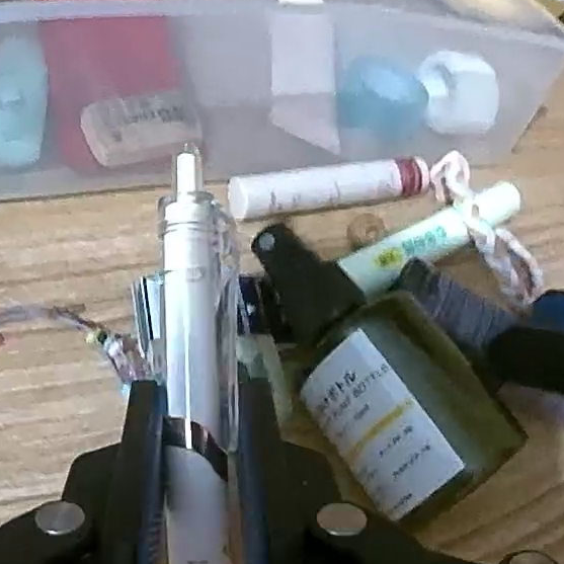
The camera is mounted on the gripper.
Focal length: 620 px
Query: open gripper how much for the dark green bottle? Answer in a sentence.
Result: The width across the dark green bottle works out to 0.037 m.
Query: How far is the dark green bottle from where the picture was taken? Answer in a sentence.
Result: Measured from the camera, the dark green bottle is 0.134 m away.
